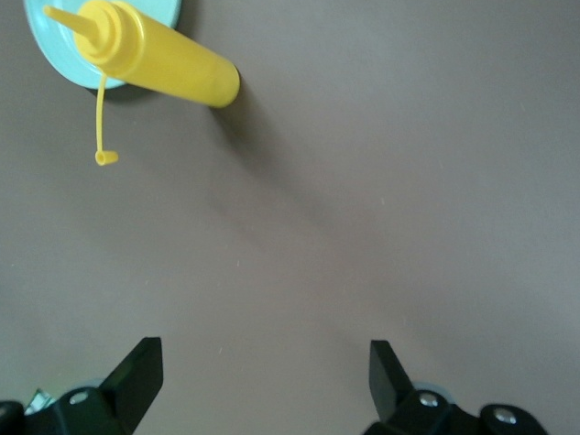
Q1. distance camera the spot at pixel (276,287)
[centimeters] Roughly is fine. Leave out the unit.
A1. 37

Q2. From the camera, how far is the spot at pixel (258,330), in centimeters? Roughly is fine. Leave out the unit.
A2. 38

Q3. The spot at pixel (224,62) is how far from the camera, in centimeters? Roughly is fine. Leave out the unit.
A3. 33

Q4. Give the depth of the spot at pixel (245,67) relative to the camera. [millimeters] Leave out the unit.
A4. 345

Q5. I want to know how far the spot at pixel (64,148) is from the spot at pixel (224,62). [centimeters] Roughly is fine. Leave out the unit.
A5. 25

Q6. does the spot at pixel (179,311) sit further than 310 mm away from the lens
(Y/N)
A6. Y

